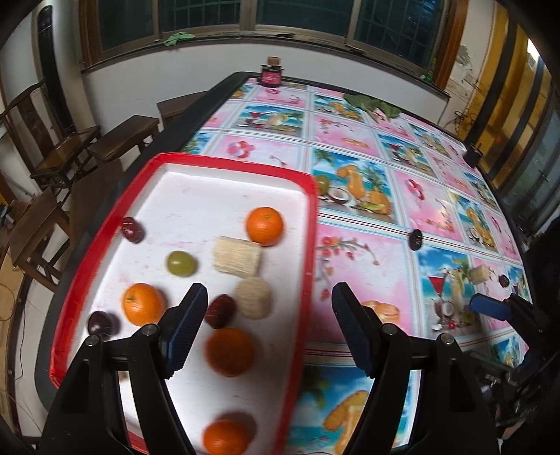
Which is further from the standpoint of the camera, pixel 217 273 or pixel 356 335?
pixel 217 273

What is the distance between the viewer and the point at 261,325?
0.17 m

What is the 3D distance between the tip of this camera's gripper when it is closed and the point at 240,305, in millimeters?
40

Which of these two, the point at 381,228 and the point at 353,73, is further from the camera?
the point at 353,73

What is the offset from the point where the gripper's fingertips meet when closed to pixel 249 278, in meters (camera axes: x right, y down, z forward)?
(-0.016, 0.004, 0.039)

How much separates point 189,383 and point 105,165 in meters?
0.93

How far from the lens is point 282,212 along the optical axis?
9.40 inches

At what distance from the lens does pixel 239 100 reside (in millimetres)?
430

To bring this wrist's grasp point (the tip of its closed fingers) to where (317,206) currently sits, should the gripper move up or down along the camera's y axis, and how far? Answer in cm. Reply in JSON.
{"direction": "up", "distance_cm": 5.8}

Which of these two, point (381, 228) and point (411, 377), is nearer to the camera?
point (411, 377)

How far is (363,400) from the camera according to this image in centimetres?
12.9

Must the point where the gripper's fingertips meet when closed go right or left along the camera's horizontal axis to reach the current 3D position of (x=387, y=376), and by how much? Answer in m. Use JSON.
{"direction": "right", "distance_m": 0.037}

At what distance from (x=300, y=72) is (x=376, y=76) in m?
0.48

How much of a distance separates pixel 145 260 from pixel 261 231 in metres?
0.12

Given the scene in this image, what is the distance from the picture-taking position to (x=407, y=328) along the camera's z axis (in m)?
0.17

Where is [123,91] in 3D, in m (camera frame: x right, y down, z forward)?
(-1.126, -1.064, 1.117)

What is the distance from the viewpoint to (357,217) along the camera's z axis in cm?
24.9

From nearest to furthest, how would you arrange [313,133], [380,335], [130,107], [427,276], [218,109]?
[380,335], [427,276], [313,133], [218,109], [130,107]

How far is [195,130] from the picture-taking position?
338mm

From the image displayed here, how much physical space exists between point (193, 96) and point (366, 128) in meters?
1.19

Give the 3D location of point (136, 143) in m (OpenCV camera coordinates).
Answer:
(-0.662, -0.427, 0.863)

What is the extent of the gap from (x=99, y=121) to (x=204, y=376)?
2.17m

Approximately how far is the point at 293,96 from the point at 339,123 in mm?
160

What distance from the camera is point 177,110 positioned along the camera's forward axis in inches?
39.48

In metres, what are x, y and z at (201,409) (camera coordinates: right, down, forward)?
(-0.053, 0.140, 0.118)

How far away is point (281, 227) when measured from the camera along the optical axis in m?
0.20

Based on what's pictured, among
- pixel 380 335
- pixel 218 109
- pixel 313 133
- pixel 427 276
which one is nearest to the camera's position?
pixel 380 335
